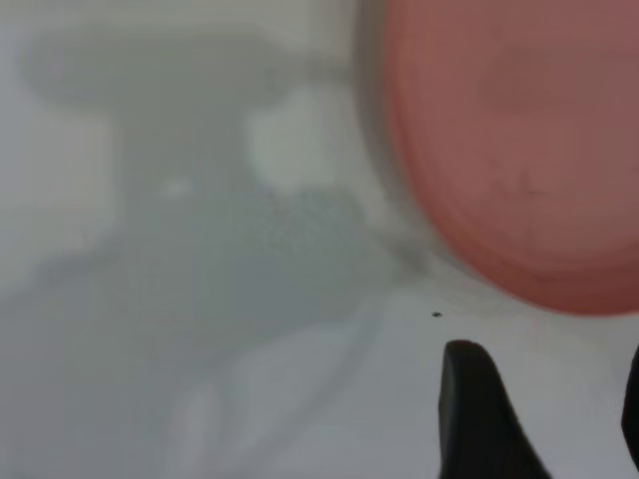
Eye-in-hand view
The camera is separated from the point at 19,120 by 22.3 cm.
From the camera, the point at 277,223 is more distant than the point at 607,416 by 12.7 cm.
The point at 483,239 lies at roughly 26.8 cm from the camera.
